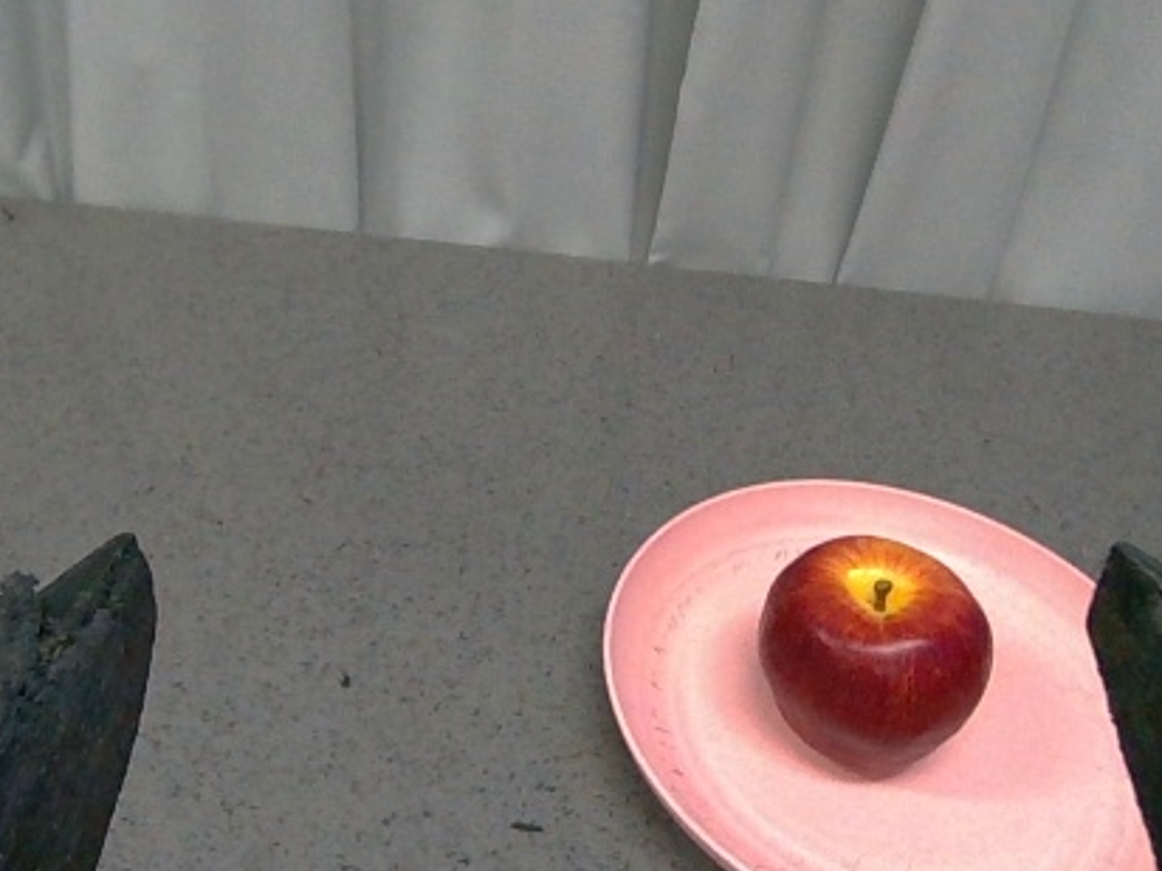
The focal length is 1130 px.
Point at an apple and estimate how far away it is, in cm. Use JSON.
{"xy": [878, 638], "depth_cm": 38.7}
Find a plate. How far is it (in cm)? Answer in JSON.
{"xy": [997, 855], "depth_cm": 39.6}
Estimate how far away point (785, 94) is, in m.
0.685
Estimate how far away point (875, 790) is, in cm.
41.5
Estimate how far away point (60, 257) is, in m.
0.750
